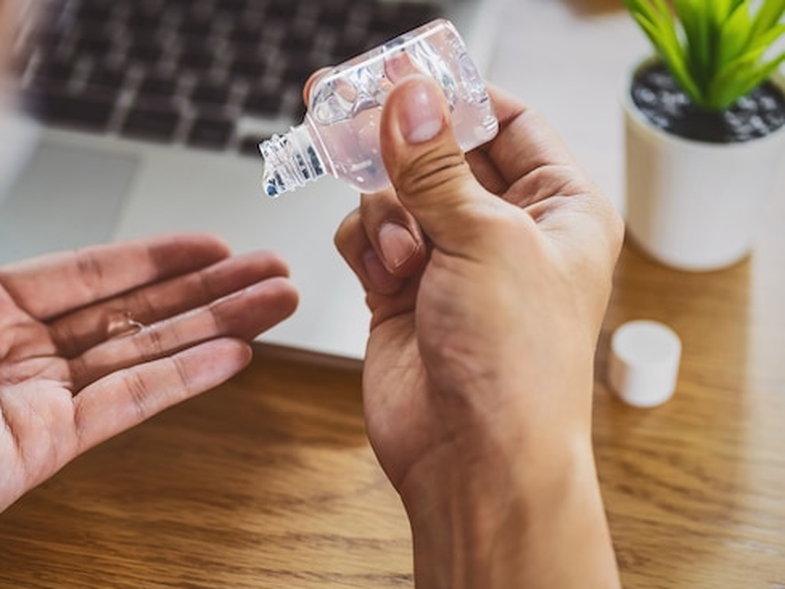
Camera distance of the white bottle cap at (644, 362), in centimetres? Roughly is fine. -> That's 65 cm.
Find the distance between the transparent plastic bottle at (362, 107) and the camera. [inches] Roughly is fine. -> The transparent plastic bottle at (362, 107) sits about 23 in away.
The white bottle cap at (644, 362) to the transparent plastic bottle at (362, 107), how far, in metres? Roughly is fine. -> Estimated: 0.14 m.
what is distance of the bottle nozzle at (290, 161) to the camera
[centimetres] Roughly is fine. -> Around 59 cm.
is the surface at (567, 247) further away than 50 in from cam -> no
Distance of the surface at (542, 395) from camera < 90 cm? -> yes
